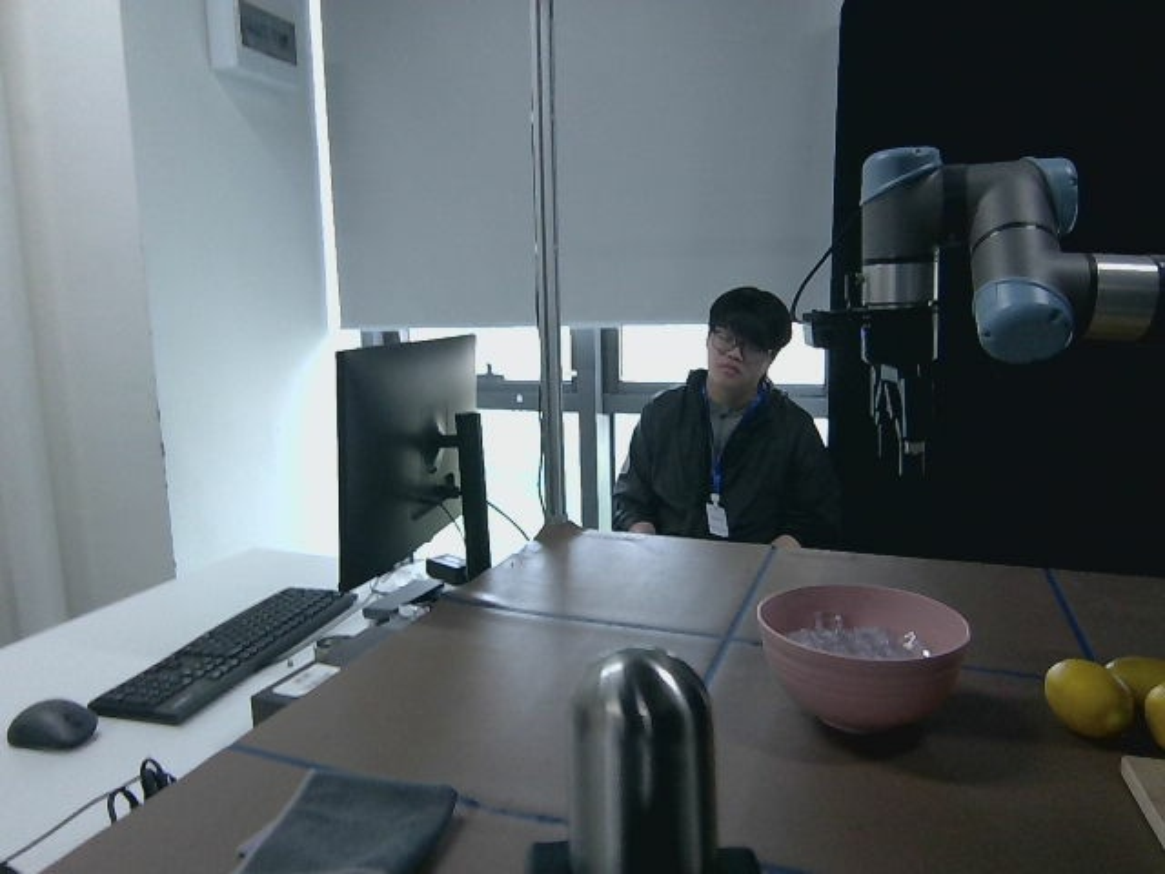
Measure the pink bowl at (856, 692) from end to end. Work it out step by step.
True size ~ 17.0 cm
Opposite edges: (767, 659), (962, 659)
Size in pixels = 962 - 767 = 195 px
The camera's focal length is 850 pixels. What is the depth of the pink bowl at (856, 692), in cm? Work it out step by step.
Distance = focal length * true size / size in pixels = 850 * 17.0 / 195 = 74.1 cm
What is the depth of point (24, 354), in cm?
230.2
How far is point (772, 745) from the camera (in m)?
0.777
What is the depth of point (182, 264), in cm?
234.0
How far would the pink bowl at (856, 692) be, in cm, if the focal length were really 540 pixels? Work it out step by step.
Distance = focal length * true size / size in pixels = 540 * 17.0 / 195 = 47.1 cm
